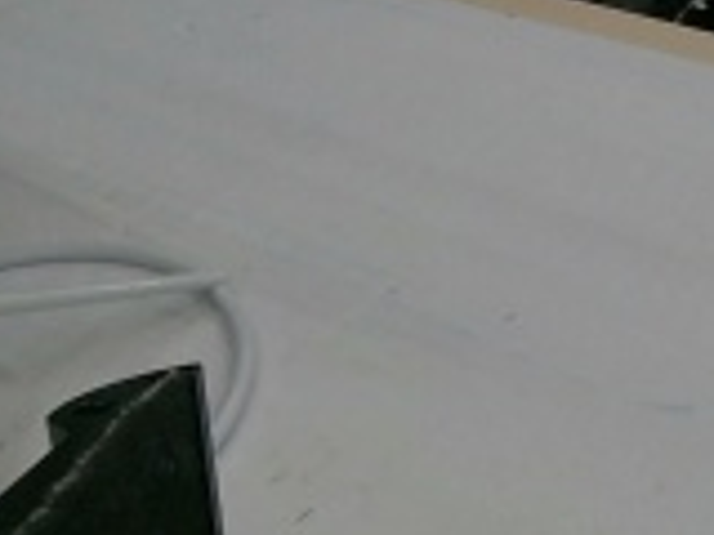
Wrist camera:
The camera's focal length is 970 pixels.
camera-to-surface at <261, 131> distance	391mm.
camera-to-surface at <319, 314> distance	294mm.
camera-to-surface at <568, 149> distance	358mm.
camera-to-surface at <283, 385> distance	270mm.
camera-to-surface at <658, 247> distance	302mm.
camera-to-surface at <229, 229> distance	338mm.
